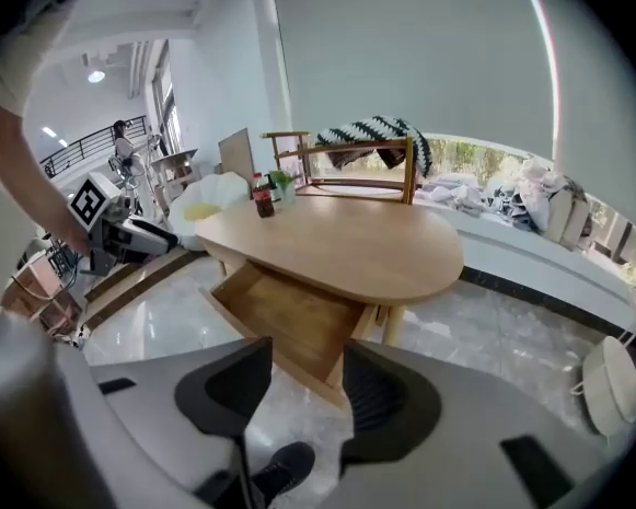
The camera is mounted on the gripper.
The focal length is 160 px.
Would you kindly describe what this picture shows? A wide-angle view over a gripper's dark jaws shows a rounded wooden table with a drawer, a bottle on top and a wooden chair behind it, in a bright room with a shiny tiled floor and clothes piled along the window ledge.
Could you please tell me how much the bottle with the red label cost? I'm afraid the photo doesn't show what the bottle cost, so I can't tell.
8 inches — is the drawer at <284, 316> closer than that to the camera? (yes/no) no
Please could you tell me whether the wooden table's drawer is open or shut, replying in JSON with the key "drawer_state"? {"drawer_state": "open"}
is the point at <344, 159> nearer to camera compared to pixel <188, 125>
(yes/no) yes
